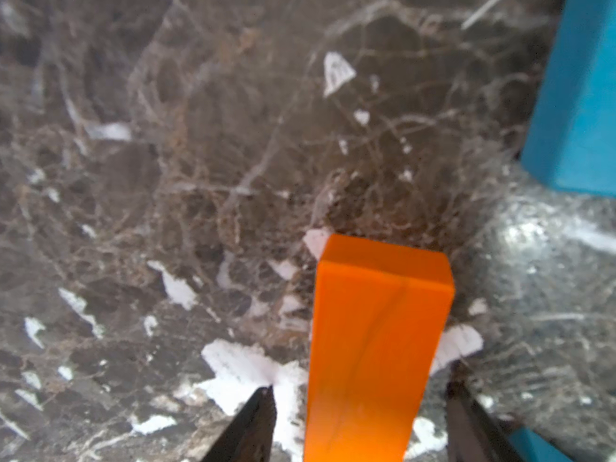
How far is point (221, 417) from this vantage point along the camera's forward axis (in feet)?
0.397

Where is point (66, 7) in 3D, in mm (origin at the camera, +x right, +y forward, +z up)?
(-47, 71, 42)

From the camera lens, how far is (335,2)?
5.6 cm

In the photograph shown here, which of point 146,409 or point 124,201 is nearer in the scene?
point 124,201

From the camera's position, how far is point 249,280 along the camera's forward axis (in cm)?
9.0

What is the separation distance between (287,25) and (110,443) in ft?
0.540

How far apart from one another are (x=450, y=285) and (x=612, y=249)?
3.7cm

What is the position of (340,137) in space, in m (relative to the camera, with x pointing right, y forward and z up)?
(0.007, 0.066, 0.019)

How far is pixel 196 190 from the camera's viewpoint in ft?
0.268

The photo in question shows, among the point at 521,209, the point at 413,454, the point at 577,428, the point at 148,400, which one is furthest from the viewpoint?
the point at 148,400

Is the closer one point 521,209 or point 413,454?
point 521,209

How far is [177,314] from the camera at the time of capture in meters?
0.103

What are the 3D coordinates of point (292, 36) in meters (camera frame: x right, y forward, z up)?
(-0.002, 0.061, 0.035)

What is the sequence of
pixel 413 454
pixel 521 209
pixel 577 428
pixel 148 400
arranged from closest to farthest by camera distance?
1. pixel 521 209
2. pixel 577 428
3. pixel 413 454
4. pixel 148 400

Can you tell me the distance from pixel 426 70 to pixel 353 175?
0.024m

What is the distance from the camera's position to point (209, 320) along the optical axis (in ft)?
0.329

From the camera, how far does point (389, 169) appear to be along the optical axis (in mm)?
66

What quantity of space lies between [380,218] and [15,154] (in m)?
0.092

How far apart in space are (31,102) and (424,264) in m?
0.096

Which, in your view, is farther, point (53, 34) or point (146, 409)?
point (146, 409)

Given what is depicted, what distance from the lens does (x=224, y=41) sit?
0.065 m

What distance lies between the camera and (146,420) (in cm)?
13.3
